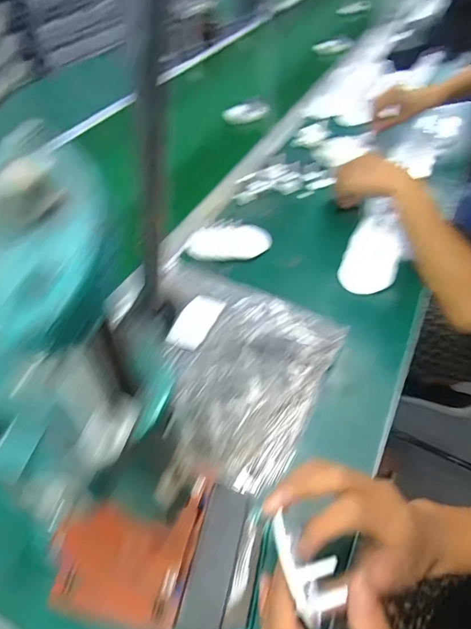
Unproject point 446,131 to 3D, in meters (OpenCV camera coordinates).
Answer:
(0.475, -0.413, 0.938)

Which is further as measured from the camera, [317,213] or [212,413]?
[317,213]

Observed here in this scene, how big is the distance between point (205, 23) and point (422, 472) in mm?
1573

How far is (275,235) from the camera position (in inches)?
26.73

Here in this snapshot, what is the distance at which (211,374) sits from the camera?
1.380 ft

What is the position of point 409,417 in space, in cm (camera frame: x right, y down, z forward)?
(42.6, 25.3, 100.4)

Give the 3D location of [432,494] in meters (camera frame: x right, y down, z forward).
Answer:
(0.501, 0.457, 1.038)

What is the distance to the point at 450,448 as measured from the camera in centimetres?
98.7

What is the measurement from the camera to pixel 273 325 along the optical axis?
464mm

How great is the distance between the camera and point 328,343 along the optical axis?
47.1cm

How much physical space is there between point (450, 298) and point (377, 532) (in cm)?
37.2

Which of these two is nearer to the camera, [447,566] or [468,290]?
[447,566]

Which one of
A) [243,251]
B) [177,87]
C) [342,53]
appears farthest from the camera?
[177,87]

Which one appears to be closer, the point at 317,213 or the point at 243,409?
the point at 243,409

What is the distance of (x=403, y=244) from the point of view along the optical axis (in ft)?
1.939

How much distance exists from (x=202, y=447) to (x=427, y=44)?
0.592 meters

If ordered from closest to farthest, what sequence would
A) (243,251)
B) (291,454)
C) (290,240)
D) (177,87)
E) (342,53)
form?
(291,454) → (243,251) → (290,240) → (342,53) → (177,87)

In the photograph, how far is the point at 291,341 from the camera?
45.9cm

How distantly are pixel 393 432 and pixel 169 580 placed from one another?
0.898 metres

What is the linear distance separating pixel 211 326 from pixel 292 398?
0.379 ft

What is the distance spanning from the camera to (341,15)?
154.4 centimetres

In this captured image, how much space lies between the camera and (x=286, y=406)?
1.397 feet

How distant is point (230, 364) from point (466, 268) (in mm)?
324
